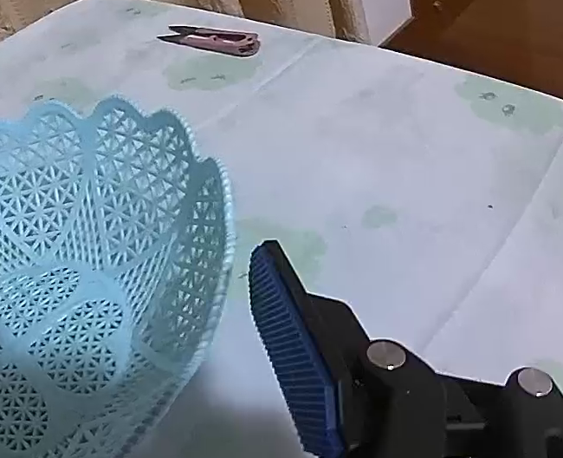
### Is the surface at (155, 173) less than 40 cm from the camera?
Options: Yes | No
Yes

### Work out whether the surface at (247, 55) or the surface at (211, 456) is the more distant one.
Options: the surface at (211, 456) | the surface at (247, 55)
the surface at (247, 55)

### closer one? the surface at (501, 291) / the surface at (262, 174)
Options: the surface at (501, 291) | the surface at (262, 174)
the surface at (501, 291)

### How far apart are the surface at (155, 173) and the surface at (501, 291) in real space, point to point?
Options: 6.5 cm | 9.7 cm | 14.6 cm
14.6 cm

